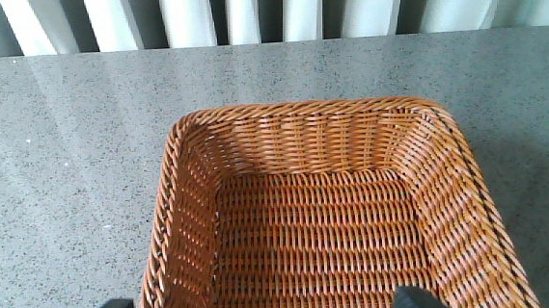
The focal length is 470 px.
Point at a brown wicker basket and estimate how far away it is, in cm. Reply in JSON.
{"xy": [299, 209], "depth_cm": 41.5}
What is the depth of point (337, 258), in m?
0.38
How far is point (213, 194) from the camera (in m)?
0.42
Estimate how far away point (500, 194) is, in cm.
43.6
